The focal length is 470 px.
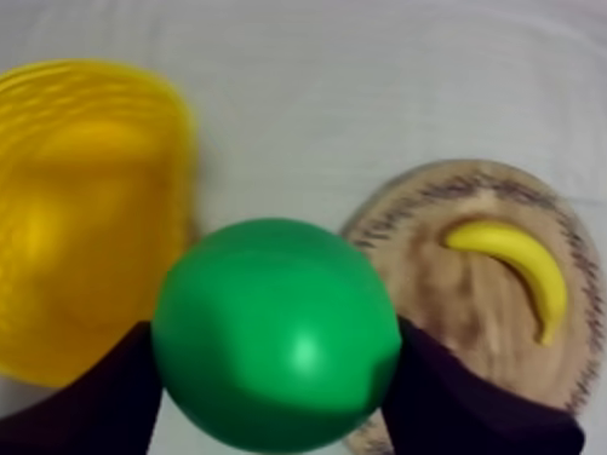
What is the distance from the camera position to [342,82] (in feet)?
1.425

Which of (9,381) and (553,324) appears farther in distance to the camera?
(553,324)

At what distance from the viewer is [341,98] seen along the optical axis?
433 mm

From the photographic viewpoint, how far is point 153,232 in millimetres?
394

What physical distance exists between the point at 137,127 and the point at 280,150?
0.429 ft

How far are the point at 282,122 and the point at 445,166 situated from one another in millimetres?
157

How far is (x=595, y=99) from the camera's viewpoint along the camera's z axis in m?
0.476

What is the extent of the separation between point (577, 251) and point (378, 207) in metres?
0.232

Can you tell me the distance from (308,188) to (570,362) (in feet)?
1.098

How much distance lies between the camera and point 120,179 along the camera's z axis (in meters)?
0.397

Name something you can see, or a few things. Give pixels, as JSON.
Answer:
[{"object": "pear", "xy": [275, 321]}]

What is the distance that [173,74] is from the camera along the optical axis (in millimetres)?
415

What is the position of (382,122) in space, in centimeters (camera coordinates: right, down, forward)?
(7.6, -9.9, 43.6)

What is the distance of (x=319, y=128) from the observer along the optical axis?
428 mm

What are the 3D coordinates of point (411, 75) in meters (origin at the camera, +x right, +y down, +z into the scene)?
(0.110, -0.152, 0.444)

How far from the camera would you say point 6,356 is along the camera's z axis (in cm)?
28.3

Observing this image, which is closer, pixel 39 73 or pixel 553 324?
pixel 39 73
